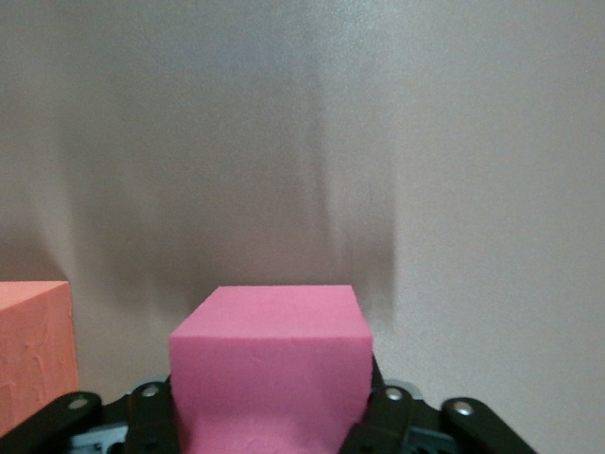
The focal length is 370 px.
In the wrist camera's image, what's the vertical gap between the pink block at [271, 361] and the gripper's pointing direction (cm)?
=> up 2.8 cm
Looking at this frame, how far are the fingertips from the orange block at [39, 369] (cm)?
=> 10.1 cm
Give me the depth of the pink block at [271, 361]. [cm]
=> 10.9 cm
